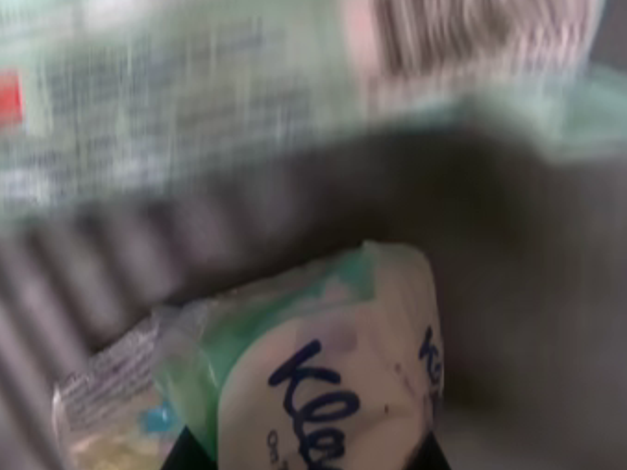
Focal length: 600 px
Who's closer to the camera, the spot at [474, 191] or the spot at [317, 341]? The spot at [317, 341]
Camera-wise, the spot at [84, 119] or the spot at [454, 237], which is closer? The spot at [84, 119]
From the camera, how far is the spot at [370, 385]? 0.071 m
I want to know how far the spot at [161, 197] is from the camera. 0.106 m
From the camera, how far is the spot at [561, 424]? 0.109 m
